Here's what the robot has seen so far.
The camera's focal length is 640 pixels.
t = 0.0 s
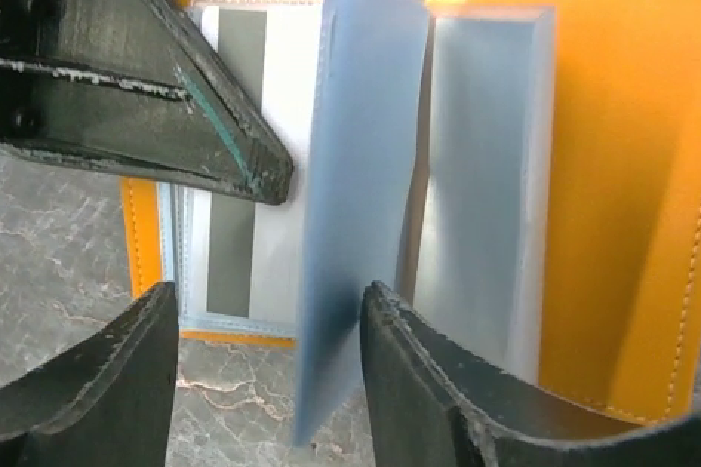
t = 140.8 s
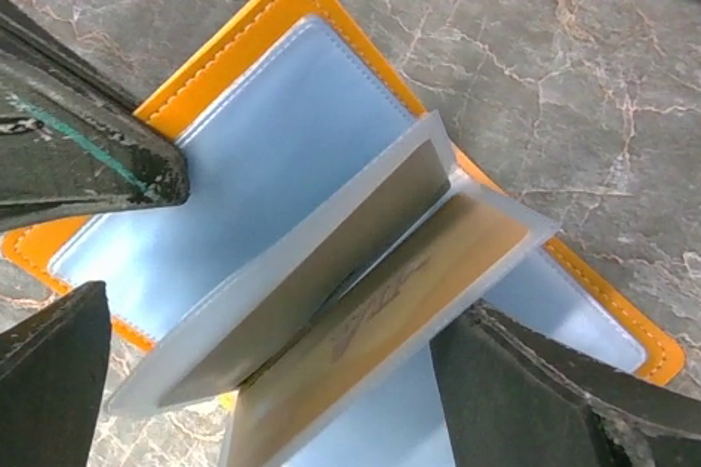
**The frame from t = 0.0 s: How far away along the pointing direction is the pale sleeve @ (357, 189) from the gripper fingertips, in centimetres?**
1.1cm.

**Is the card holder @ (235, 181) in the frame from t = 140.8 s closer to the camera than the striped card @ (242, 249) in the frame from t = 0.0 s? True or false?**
True.

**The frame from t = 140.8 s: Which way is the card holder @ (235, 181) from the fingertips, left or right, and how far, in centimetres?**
Left: 0.8cm.

